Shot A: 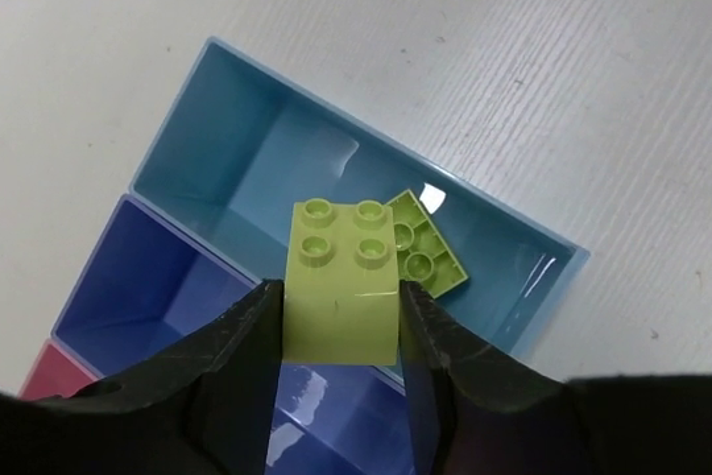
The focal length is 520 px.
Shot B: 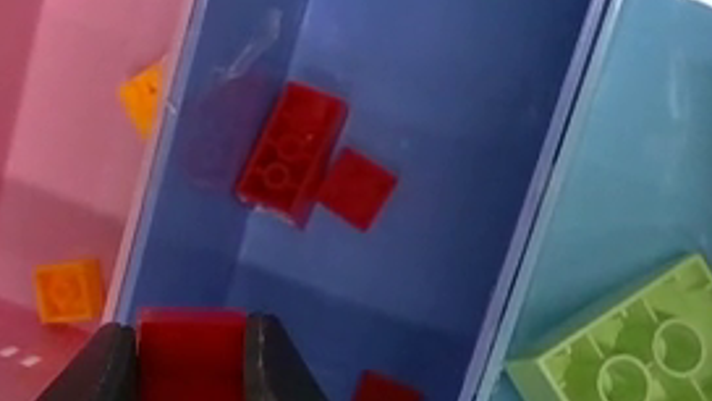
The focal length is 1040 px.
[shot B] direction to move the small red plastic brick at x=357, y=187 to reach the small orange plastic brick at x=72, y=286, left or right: left
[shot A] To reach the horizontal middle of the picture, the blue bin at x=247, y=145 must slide right.
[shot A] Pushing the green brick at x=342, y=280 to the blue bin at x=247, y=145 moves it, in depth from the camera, farther
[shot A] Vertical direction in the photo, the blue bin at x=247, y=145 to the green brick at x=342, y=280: down.
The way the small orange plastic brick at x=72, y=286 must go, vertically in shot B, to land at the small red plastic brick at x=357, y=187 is up.
